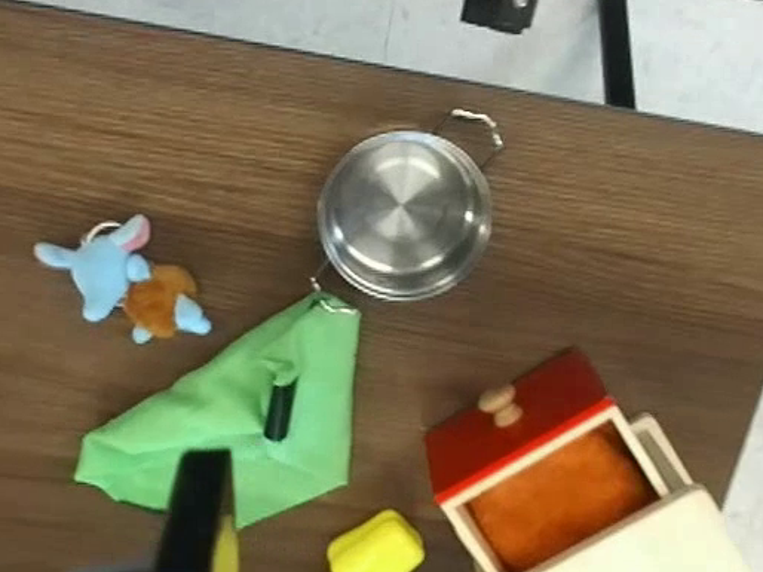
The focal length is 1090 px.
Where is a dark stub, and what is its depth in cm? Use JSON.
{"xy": [279, 412], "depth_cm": 66.1}
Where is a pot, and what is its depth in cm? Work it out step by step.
Location: (404, 216)
Edge pixels: (316, 215), (492, 215)
Span in the image = 492 - 316 = 176 px
Physical span ≈ 10.3 cm
Distance = focal length × physical span / span in the image = 1090 × 10.3 / 176 = 63.8 cm
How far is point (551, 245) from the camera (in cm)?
66.3
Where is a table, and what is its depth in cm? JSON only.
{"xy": [618, 260], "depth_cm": 66.6}
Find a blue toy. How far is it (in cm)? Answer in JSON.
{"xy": [101, 268], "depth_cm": 64.3}
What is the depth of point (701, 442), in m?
0.708
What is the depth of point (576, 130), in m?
0.637
